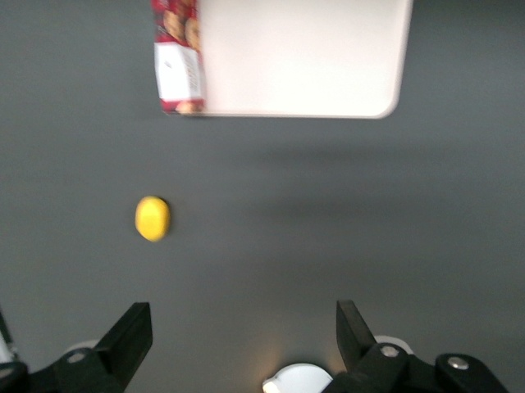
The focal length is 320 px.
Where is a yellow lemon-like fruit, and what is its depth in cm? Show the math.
Position in the image: (152, 214)
Endpoints: (152, 196), (152, 241)
Span in the image = 241 - 196 = 45 px
Actual span: about 8.0 cm
Distance = focal length * actual span / span in the image = 320 * 8.0 / 45 = 56.9 cm
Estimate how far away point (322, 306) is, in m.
0.639
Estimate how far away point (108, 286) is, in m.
0.624
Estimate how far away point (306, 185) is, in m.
0.557
